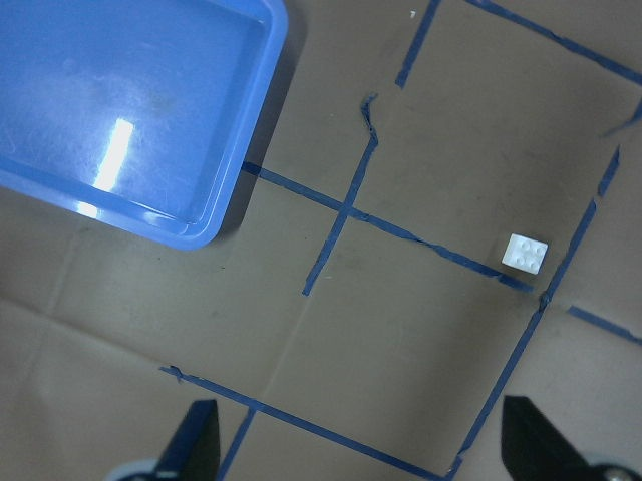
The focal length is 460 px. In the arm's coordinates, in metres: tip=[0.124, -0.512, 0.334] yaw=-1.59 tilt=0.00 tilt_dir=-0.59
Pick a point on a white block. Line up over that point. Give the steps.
White block: at (525, 253)
Going straight down, the gripper lands at: (334, 266)
Gap right in the picture ≈ 0.194 m
Gap up in the picture ≈ 0.015 m
Picture right, in the arm's axes = (cos(yaw), sin(yaw)) = (cos(-1.59), sin(-1.59)) = (-0.019, -1.000)
Picture up, in the arm's axes = (-sin(yaw), cos(yaw)) = (1.000, -0.019)
Move = gap right * picture right + gap up * picture up = 0.194 * (-0.019, -1.000) + 0.015 * (1.000, -0.019) = (0.011, -0.194) m
Target = tip + move = (0.124, -0.512) + (0.011, -0.194) = (0.135, -0.706) m
Length of the move = sqrt(0.011^2 + (-0.194)^2) = 0.194 m
Lined up already (within 0.02 m)? 0.194 >= 0.02, so no
